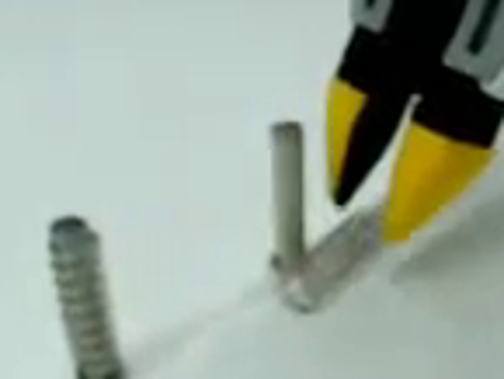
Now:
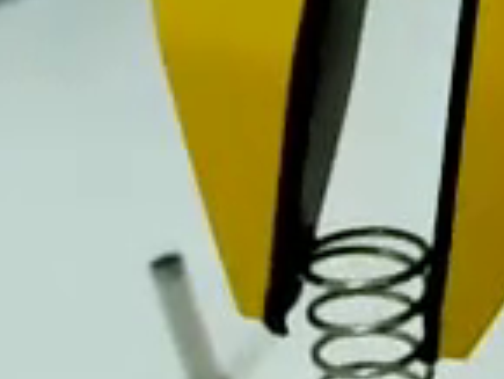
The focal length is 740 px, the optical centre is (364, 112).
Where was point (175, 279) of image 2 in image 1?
[290, 144]
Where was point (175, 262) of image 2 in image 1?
[294, 130]
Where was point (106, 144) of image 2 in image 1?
[220, 52]
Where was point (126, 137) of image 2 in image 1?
[241, 50]
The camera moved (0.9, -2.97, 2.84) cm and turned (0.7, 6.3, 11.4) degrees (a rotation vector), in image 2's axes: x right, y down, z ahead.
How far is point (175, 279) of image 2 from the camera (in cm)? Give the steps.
Same point in image 1: (290, 144)
Lens distortion: too large to triangulate
Estimated depth: about 21.8 cm
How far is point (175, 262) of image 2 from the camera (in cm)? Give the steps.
Same point in image 1: (294, 130)
Lens distortion: too large to triangulate
Estimated depth: about 21.9 cm
